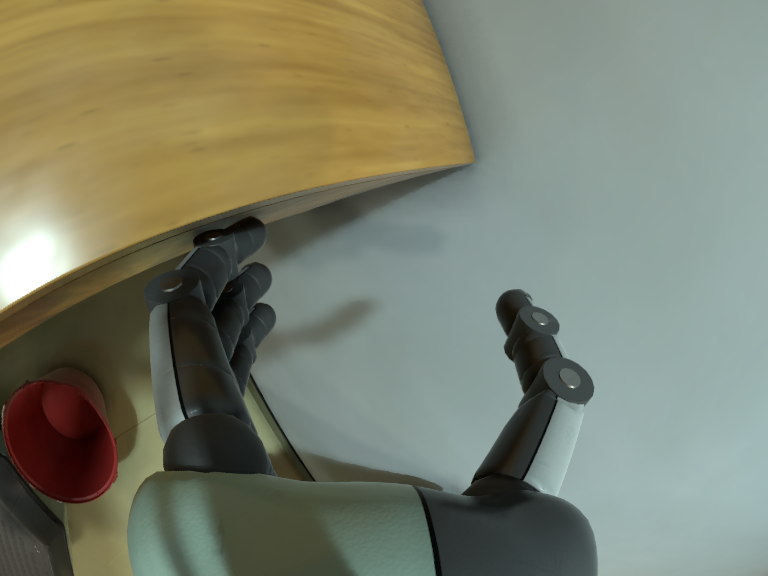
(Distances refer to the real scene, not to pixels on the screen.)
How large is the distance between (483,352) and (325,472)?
0.77m

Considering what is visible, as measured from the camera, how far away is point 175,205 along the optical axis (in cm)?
6.1

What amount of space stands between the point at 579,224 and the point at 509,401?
7.09 inches

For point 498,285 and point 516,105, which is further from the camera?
point 498,285

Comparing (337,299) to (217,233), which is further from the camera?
(337,299)

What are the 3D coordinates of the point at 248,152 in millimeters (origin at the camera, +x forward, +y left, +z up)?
(75, 40, 40)

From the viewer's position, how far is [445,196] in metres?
0.22

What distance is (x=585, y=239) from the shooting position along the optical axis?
0.553 feet

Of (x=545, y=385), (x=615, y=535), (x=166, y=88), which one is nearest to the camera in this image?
(x=166, y=88)

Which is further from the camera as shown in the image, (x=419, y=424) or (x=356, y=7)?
(x=419, y=424)

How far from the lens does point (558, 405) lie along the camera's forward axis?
0.07 metres

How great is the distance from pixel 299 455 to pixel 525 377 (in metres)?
1.01

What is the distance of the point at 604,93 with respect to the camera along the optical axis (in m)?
0.12

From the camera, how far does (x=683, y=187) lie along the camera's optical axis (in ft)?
0.36

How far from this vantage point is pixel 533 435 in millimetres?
64

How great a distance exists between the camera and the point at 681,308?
0.13 m

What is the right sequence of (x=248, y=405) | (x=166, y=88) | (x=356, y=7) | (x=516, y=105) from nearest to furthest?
(x=166, y=88)
(x=356, y=7)
(x=516, y=105)
(x=248, y=405)

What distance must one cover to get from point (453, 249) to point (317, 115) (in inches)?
6.67

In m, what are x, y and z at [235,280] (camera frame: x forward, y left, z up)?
(0.115, 0.062, 0.003)

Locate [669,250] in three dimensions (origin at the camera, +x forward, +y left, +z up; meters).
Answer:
(0.130, -0.185, 0.024)

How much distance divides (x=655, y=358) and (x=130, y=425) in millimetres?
1060

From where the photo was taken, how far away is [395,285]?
0.970 ft

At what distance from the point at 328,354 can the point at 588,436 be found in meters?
0.36
